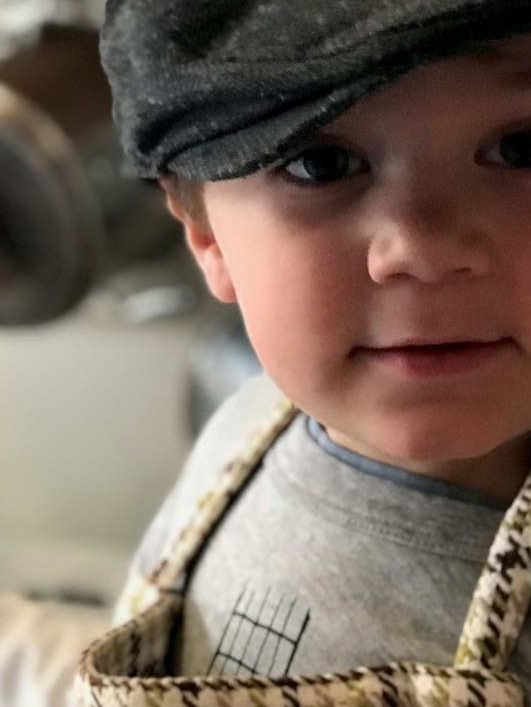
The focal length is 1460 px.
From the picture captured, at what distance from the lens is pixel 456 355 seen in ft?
1.53

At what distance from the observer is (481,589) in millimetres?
493

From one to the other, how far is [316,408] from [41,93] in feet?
2.17

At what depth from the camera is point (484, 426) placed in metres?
0.47

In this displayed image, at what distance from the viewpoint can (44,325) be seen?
47.5 inches

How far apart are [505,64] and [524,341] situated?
0.28 ft

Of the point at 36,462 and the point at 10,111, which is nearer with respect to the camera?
the point at 10,111

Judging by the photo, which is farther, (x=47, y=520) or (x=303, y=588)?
(x=47, y=520)

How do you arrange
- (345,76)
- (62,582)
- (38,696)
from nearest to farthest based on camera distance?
(345,76)
(38,696)
(62,582)

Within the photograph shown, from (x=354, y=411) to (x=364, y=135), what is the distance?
0.30 feet

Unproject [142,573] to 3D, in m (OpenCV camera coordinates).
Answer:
(-0.06, 0.10, 0.65)

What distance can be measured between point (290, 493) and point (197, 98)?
0.18 metres

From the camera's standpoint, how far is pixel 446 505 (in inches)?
20.9

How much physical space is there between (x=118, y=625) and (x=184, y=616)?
0.03 meters

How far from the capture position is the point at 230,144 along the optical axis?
1.52 feet

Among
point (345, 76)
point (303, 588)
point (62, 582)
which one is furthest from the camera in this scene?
point (62, 582)

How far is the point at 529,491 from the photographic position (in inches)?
20.0

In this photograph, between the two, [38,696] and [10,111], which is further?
[10,111]

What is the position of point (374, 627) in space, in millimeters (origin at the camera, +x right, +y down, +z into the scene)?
(39, 99, 524)

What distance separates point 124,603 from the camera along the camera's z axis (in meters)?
0.64

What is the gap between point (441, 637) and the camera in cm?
52

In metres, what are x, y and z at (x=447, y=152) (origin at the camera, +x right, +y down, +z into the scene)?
(0.06, -0.06, 0.45)

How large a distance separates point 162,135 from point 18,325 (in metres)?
0.72
